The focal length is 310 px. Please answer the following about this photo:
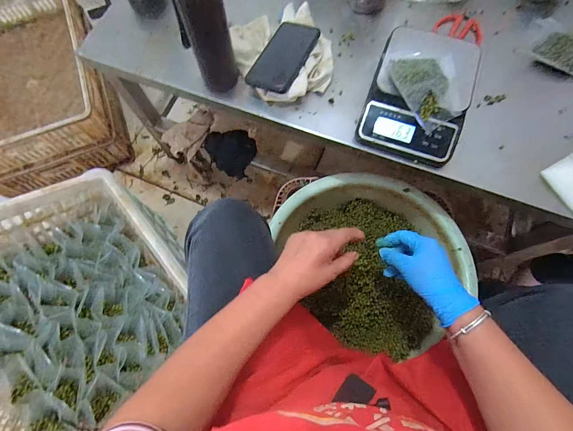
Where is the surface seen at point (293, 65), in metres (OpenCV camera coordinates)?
(0.012, -0.255, 0.521)

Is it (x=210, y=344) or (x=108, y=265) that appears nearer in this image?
(x=210, y=344)

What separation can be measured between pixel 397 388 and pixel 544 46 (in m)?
0.62

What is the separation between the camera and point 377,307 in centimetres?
57.4

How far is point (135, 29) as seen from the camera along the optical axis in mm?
603

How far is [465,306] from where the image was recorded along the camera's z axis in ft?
1.19

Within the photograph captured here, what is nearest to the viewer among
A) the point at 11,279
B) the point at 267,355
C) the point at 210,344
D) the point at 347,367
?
the point at 210,344

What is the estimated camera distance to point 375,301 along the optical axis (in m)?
0.58

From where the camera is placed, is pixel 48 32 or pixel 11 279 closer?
pixel 11 279

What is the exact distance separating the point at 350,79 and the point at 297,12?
17.0cm

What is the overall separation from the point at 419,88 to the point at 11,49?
1285 millimetres

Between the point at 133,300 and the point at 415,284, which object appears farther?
the point at 133,300

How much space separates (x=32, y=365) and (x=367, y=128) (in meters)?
0.66

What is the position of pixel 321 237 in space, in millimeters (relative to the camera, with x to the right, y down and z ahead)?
(44, 28, 388)

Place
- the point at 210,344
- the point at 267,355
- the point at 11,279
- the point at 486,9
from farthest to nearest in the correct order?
the point at 486,9
the point at 11,279
the point at 267,355
the point at 210,344

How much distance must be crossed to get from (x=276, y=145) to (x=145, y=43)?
0.48m

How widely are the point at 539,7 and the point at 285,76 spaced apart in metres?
0.51

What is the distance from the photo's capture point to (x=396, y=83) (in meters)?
0.46

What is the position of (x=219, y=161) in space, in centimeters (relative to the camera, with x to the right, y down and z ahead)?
(-17.6, -14.2, 80.7)

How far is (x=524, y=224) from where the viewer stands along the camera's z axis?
26.74 inches

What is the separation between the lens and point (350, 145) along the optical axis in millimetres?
509

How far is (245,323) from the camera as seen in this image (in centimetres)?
34.4

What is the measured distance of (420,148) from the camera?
1.591 ft
